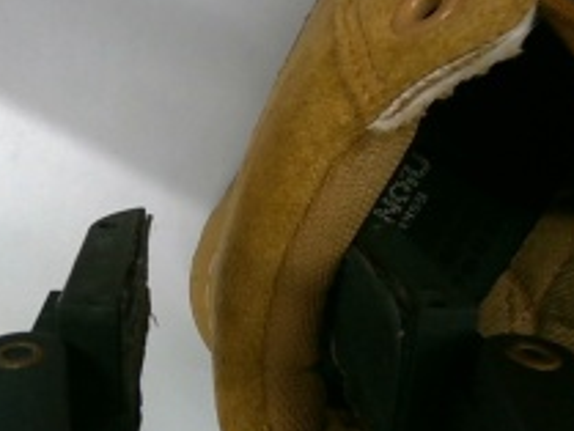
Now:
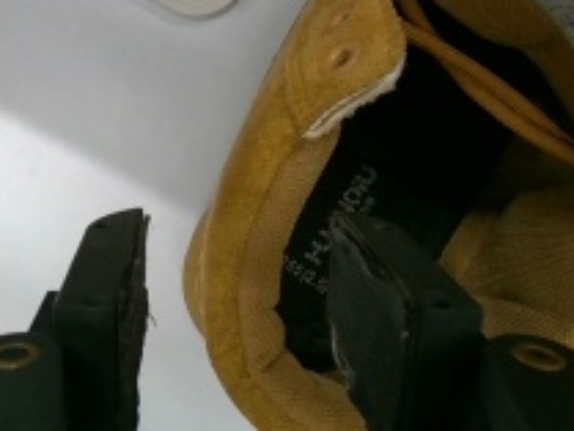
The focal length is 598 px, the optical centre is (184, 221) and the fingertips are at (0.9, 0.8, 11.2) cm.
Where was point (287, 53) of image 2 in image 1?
[335, 4]
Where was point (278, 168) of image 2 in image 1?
[326, 175]
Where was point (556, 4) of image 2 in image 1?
out of view
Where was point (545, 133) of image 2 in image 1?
out of view
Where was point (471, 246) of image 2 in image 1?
[555, 256]
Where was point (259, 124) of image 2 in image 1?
[297, 108]
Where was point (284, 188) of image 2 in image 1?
[334, 203]
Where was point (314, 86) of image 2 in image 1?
[385, 49]
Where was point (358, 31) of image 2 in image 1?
out of view
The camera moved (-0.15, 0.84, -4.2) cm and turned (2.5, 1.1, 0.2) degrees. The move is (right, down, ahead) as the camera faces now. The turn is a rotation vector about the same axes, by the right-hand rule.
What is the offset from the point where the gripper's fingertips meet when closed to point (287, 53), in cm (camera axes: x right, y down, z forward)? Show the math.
Match in image 1: (335, 4)
Lens distortion: small
With the camera's turn undone = (335, 4) rotated by (-2.5, -1.1, -0.2) degrees = (320, 34)
Parallax in x = 320 − 287 = 33 px
Pixels from centre = 320 − 184 = 136 px
Depth = (focal length × move right − pixels from centre × move ahead) ÷ parallax = (598 × (-0.15) − 136 × (-4.2)) ÷ 33 = (-89.7 − (-571.2)) ÷ 33 = 481.5 ÷ 33 = 14.6 cm
Right of the camera = (x − centre x) × depth ÷ focal length = (287 − 184) × 14.6 ÷ 598 = 2.5 cm
Down from the camera = (y − centre y) × depth ÷ focal length = (53 − 221) × 14.6 ÷ 598 = -4.1 cm
From the fingertips = (right, down, depth) − fingertips = (2.5, -4.1, 14.6) − (0.9, 0.8, 11.2) = (1.6, -4.9, 3.4) cm
Between the fingers? no
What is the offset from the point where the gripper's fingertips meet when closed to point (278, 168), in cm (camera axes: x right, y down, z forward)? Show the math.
Match in image 1: (326, 175)
Lens distortion: small
With the camera's turn undone = (326, 175) rotated by (-2.5, -1.1, -0.2) degrees = (313, 201)
Parallax in x = 313 − 278 = 35 px
Pixels from centre = 313 − 184 = 129 px
Depth = (focal length × move right − pixels from centre × move ahead) ÷ parallax = (598 × (-0.15) − 129 × (-4.2)) ÷ 35 = (-89.7 − (-541.8)) ÷ 35 = 452.1 ÷ 35 = 12.9 cm
Right of the camera = (x − centre x) × depth ÷ focal length = (278 − 184) × 12.9 ÷ 598 = 2.0 cm
Down from the camera = (y − centre y) × depth ÷ focal length = (168 − 221) × 12.9 ÷ 598 = -1.1 cm
From the fingertips = (right, down, depth) − fingertips = (2.0, -1.1, 12.9) − (0.9, 0.8, 11.2) = (1.1, -1.9, 1.7) cm
Between the fingers? no
